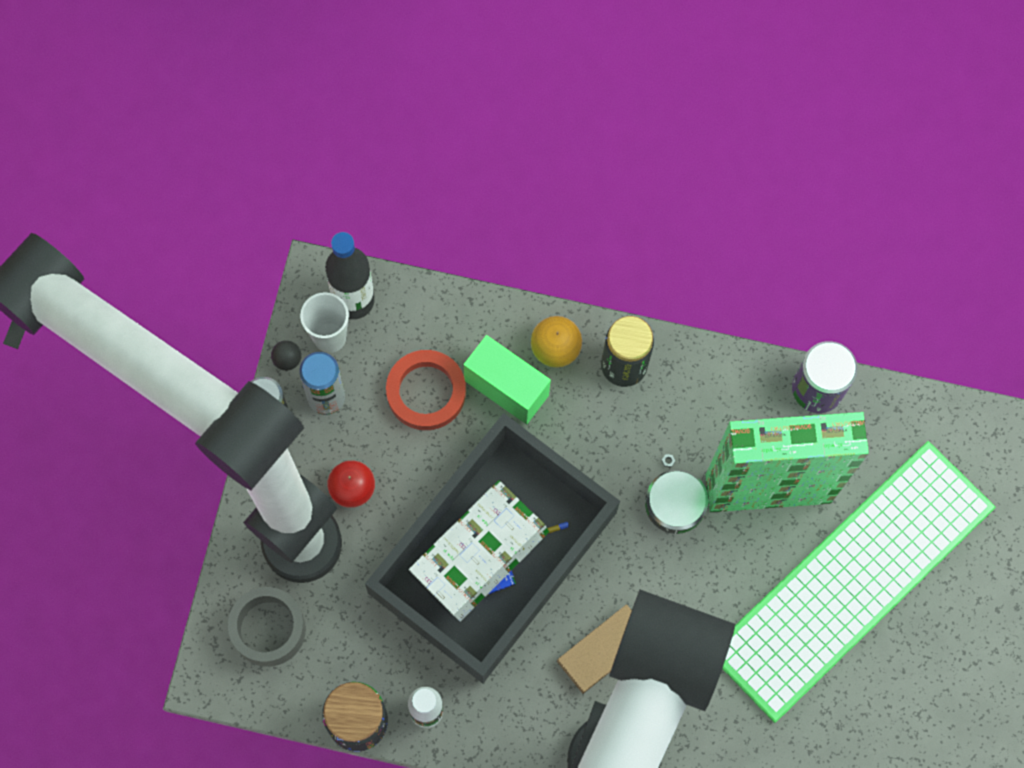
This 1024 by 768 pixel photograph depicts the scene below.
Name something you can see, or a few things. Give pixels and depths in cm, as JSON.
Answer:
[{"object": "keyboard", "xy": [852, 580], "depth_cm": 269.4}, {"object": "block", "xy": [506, 379], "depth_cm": 270.1}]

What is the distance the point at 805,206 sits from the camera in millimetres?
3670

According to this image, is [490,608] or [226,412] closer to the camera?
[226,412]

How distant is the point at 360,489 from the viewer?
2678 mm

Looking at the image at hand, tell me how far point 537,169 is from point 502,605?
48.05 inches

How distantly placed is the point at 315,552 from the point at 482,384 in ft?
1.07

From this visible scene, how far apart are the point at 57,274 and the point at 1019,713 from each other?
1.39 metres

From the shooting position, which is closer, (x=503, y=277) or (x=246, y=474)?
(x=246, y=474)

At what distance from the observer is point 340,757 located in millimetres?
3371

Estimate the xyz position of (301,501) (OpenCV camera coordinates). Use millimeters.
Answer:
(-258, 144, 2418)

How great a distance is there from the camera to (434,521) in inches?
106.14

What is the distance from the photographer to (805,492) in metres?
2.66

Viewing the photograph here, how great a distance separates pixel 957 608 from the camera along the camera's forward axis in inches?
106.25

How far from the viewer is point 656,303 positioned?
142.20 inches

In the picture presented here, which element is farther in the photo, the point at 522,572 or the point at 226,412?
the point at 522,572

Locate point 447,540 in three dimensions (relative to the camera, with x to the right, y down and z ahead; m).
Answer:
(-0.086, 0.209, 2.627)

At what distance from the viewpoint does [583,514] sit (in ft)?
8.94

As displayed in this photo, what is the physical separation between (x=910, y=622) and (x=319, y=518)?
82.4cm
